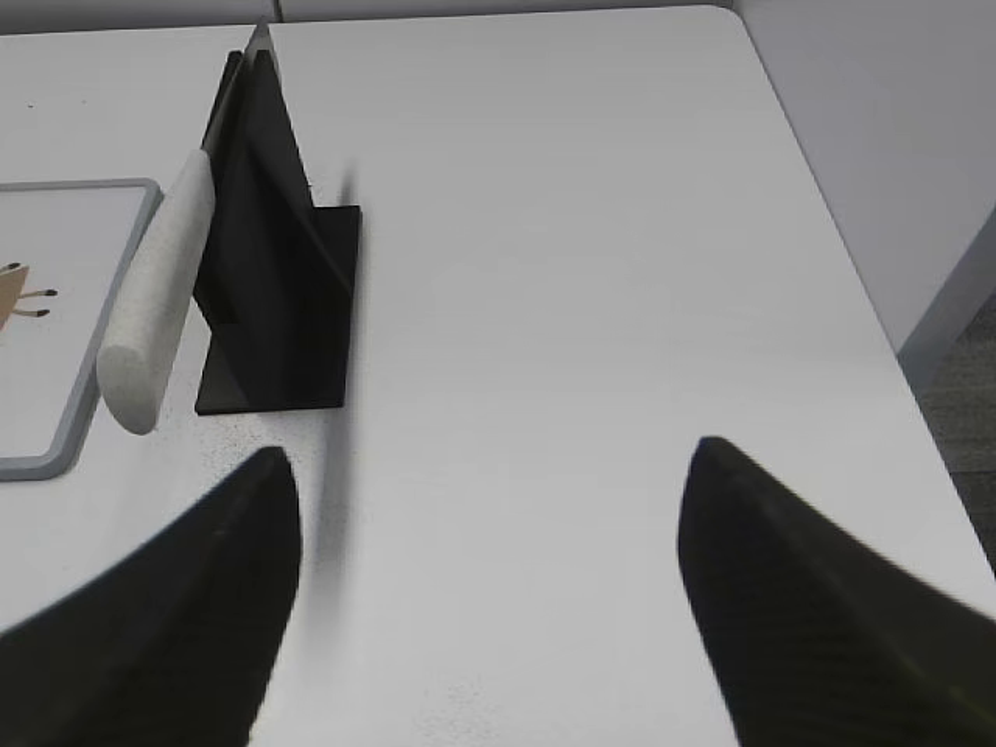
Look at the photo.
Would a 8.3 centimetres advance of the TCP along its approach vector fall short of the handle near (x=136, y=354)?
Yes
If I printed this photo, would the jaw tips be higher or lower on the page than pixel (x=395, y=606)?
Higher
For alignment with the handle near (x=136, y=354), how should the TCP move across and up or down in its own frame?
Left by 11.4 centimetres, down by 3.3 centimetres
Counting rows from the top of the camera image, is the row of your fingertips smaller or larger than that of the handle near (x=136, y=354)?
Larger
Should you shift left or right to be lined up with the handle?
Left
